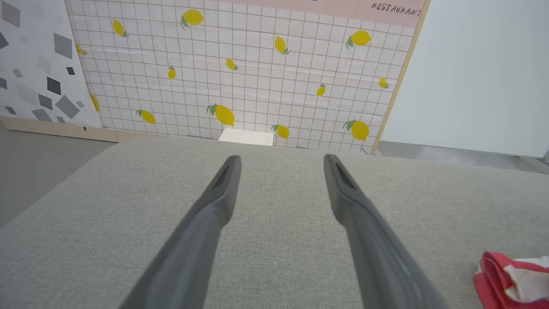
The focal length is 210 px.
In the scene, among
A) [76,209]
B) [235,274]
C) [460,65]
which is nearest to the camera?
[235,274]

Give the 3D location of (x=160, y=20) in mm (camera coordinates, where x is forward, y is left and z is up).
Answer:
(708, 392, 433)

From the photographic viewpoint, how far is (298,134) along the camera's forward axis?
35.93 inches

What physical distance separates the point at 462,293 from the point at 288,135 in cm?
76.4

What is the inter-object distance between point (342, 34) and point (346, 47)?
0.154 feet

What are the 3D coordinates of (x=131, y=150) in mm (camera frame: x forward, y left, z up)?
(366, 254, -9)

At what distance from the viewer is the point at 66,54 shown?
77.2 cm

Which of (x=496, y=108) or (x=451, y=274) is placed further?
(x=496, y=108)

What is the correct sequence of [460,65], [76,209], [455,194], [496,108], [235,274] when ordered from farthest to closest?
[496,108]
[460,65]
[455,194]
[76,209]
[235,274]

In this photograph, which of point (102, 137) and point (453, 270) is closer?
point (453, 270)

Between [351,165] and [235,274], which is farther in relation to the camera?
[351,165]

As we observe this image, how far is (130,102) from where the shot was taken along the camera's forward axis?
2.852 ft

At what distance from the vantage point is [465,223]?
0.262 meters

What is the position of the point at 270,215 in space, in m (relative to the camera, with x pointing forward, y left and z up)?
(0.249, 0.004, -0.083)

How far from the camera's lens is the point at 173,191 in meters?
0.274

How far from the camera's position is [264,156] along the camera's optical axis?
369mm

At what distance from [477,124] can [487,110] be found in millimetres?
78

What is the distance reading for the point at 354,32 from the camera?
0.714m

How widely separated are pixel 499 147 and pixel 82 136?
7.131 ft

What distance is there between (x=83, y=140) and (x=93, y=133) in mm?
78

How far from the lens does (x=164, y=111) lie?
34.73 inches

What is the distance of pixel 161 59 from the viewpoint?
0.774 meters

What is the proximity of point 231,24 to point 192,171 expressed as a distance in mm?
602
